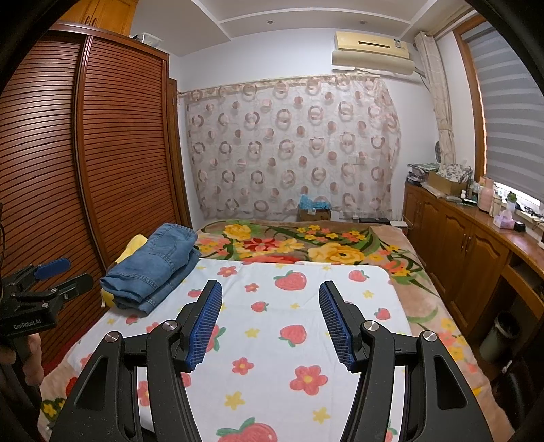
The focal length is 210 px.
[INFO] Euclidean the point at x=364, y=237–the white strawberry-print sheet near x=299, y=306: 108 centimetres
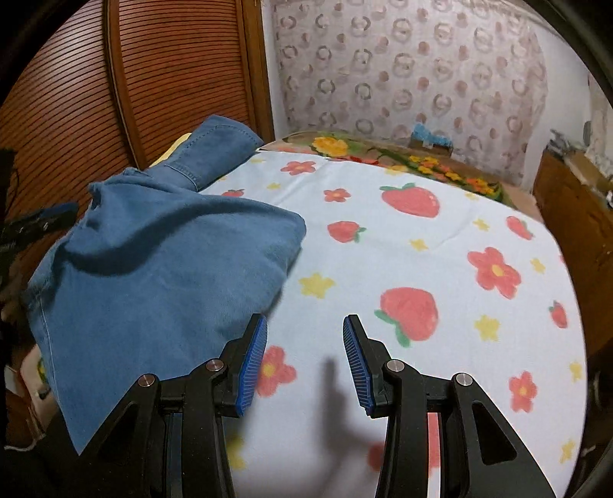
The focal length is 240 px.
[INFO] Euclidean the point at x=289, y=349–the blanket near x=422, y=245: 16 centimetres
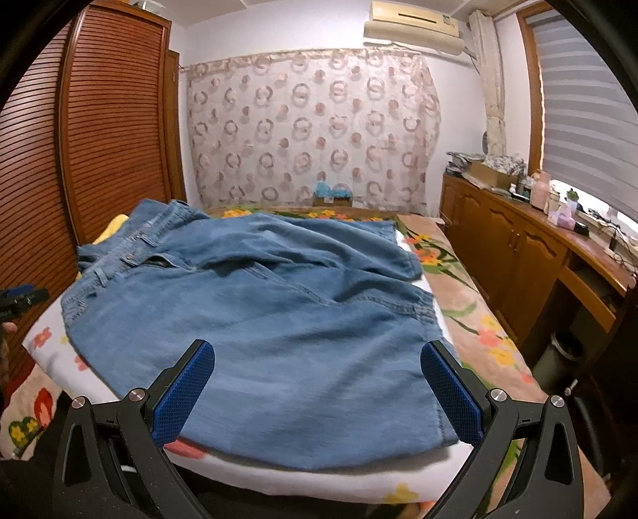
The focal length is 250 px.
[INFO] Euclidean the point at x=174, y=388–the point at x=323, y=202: 218 centimetres
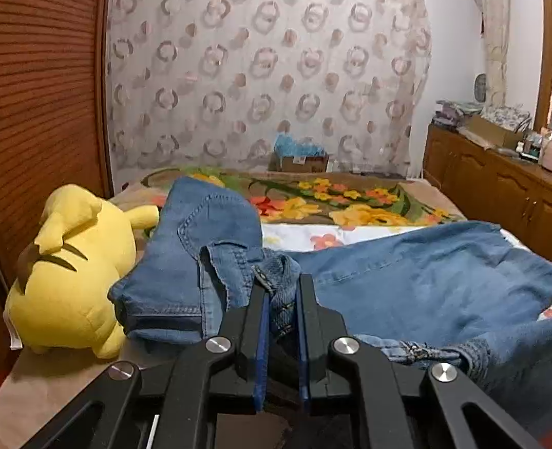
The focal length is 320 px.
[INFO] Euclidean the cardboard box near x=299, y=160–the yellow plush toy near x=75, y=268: 172 centimetres
